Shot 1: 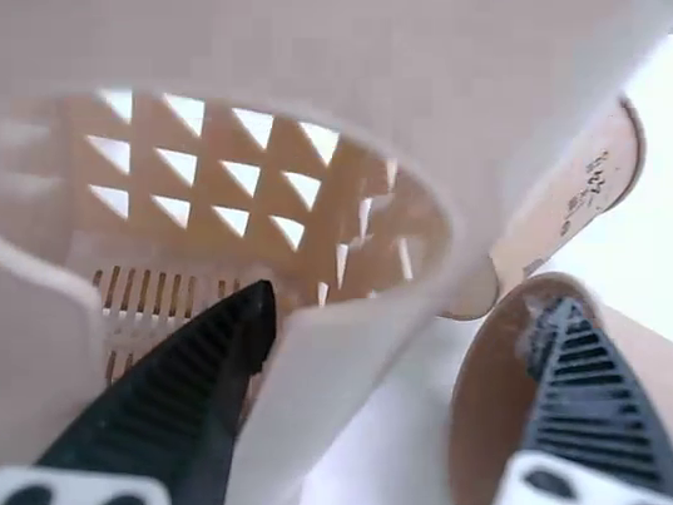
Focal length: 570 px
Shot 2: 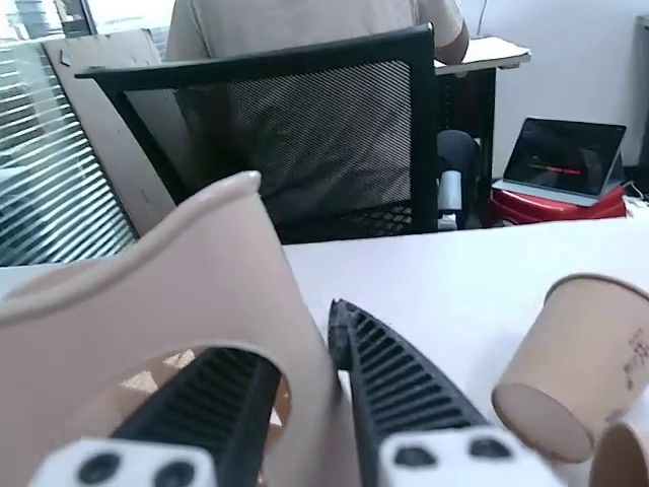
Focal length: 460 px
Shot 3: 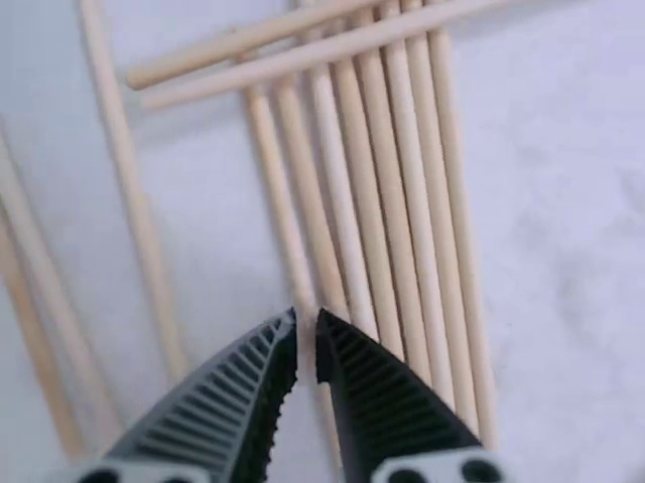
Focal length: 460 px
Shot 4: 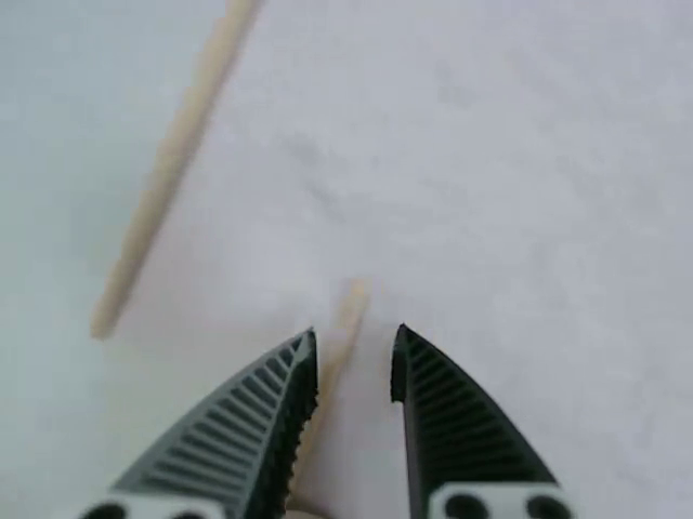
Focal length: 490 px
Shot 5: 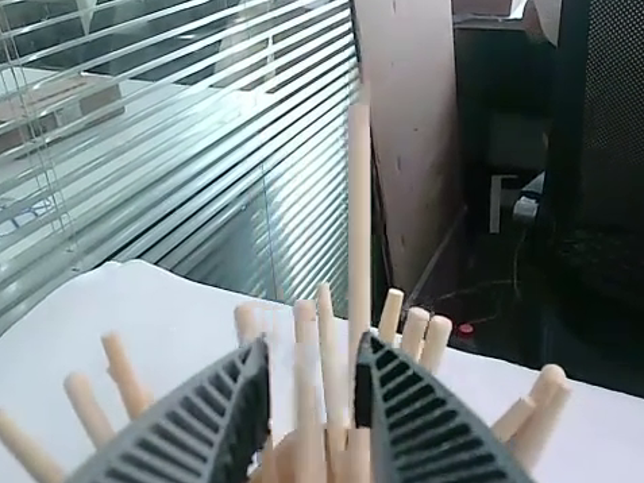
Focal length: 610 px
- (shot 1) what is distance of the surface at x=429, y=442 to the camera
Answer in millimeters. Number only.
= 184
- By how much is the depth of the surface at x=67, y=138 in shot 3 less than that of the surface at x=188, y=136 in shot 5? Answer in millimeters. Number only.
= 546
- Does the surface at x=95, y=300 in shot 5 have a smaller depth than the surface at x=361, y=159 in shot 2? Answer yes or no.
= Yes
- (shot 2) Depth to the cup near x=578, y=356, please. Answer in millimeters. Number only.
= 216
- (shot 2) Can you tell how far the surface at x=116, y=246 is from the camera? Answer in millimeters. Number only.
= 983
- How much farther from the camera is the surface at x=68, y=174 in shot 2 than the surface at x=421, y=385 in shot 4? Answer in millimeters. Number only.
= 797
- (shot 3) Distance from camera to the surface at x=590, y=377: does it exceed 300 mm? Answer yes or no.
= No
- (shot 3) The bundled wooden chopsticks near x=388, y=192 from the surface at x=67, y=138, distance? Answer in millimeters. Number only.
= 92
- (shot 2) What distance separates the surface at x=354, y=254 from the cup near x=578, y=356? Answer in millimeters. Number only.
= 242
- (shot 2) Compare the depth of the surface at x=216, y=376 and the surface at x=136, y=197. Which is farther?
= surface at x=136, y=197
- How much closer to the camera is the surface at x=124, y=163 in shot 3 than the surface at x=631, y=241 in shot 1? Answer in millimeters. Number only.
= 131
